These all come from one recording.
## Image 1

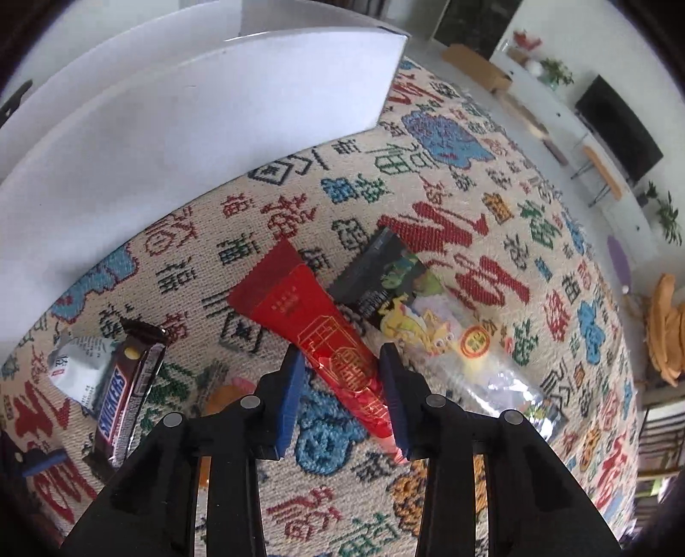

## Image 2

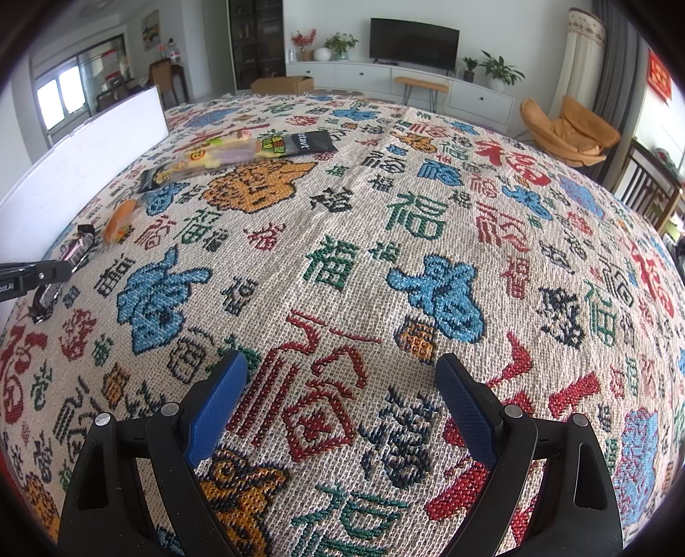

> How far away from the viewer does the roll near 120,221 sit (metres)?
0.158 m from the camera.
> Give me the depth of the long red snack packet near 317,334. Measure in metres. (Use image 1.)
About 0.112 m from the camera.
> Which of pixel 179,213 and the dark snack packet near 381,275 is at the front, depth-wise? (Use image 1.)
The dark snack packet near 381,275 sits closer.
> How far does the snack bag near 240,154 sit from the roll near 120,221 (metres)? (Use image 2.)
I get 0.134 m.
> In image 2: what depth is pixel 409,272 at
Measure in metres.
The camera is 0.149 m from pixel 409,272.
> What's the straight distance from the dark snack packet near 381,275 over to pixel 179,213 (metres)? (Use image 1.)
That's roughly 0.141 m.
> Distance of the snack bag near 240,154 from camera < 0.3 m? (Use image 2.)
yes
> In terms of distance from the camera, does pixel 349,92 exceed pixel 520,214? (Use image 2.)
yes
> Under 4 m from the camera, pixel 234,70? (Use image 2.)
yes
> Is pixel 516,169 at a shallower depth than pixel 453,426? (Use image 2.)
no
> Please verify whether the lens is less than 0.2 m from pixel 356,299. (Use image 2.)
yes
